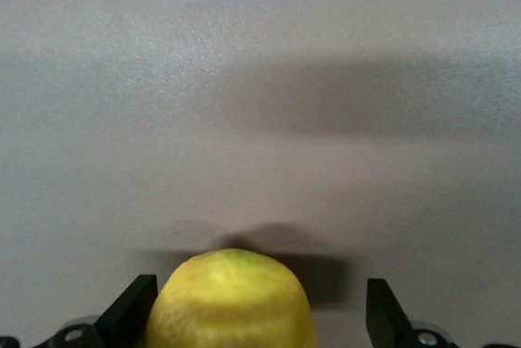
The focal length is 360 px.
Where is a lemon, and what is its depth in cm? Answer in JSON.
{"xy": [232, 317], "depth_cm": 11.4}
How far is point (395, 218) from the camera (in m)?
0.152
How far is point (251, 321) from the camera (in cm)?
11.5
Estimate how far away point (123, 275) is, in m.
0.162
